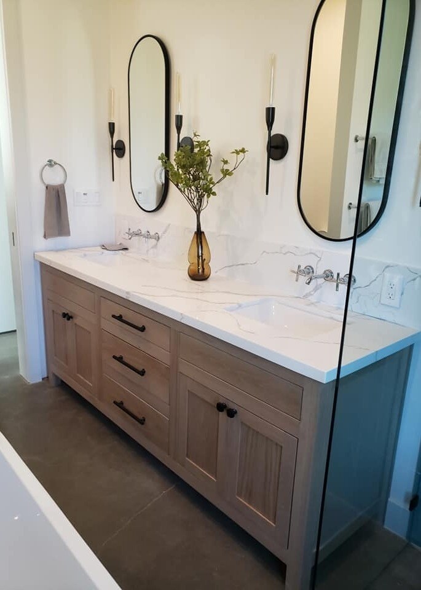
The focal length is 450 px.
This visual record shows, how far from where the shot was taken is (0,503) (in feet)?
4.89

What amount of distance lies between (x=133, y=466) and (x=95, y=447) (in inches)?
10.6

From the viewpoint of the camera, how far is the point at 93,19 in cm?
280

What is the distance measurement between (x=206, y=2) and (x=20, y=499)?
2.32 m

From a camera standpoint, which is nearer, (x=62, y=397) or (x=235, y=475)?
(x=235, y=475)

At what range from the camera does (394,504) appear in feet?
6.02

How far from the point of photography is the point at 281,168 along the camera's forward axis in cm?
204

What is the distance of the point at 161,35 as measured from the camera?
254cm

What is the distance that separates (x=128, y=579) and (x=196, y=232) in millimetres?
1483

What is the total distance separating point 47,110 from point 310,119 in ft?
5.52

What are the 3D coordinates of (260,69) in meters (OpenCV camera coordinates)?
(0.23, -1.02, 2.04)

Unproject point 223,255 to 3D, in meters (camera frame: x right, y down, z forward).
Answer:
(0.07, -0.21, 2.40)

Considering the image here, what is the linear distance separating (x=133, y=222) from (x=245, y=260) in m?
1.07

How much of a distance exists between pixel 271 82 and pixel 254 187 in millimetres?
460

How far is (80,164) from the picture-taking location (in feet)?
9.70

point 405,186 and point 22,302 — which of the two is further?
point 22,302

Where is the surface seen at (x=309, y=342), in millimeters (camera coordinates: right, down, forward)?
(337, 160, 1534)

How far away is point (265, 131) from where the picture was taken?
2.08 meters

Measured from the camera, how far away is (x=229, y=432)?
5.52 ft

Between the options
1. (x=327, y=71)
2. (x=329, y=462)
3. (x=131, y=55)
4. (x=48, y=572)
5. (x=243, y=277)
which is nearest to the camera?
(x=48, y=572)

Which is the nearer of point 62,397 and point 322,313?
point 322,313

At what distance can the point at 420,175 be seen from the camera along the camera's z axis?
1582 millimetres

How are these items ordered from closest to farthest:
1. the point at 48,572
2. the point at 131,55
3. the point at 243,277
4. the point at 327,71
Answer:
the point at 48,572
the point at 327,71
the point at 243,277
the point at 131,55
